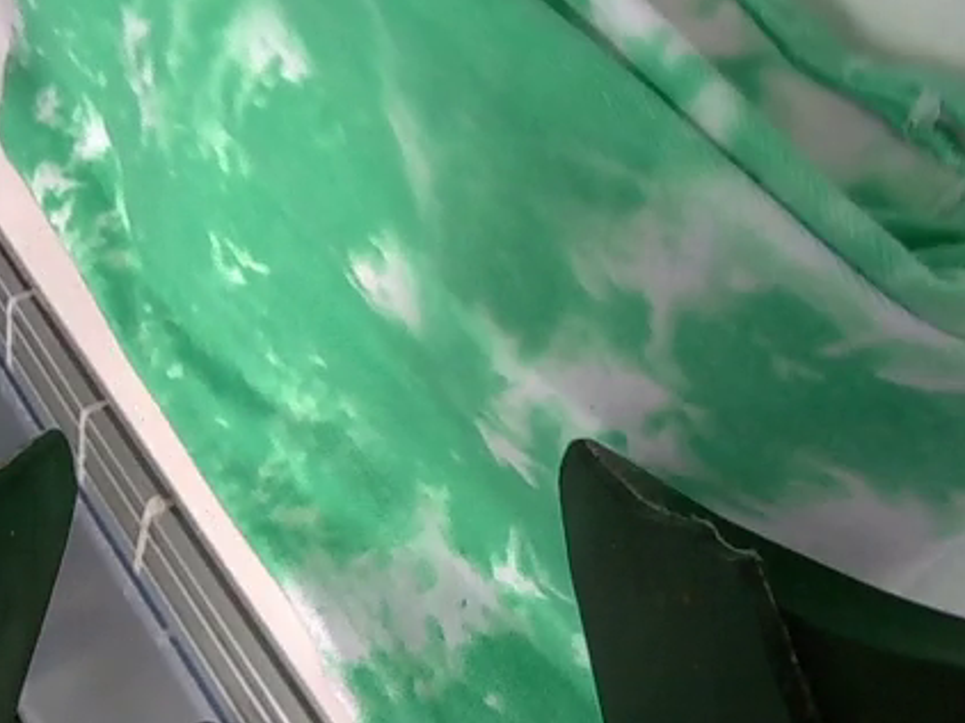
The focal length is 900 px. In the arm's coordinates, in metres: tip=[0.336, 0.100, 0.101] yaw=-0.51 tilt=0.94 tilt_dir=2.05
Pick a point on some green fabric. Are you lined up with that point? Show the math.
Green fabric: pixel (435, 152)
Going straight down, the gripper lands at: (507, 378)
Error right in the picture ~ -0.015 m
Error up in the picture ~ 0.043 m
Picture right, in the arm's axes = (cos(yaw), sin(yaw)) = (cos(-0.51), sin(-0.51)) = (0.873, -0.488)
Picture up, in the arm's axes = (-sin(yaw), cos(yaw)) = (0.488, 0.873)
Move = error right * picture right + error up * picture up = -0.015 * (0.873, -0.488) + 0.043 * (0.488, 0.873) = (0.008, 0.045) m
Goal = tip + move = (0.336, 0.100) + (0.008, 0.045) = (0.344, 0.145) m
Distance to move = sqrt(0.008**2 + 0.045**2) = 0.046 m
Lined up (within 0.02 m)? 0.046 >= 0.02, so no
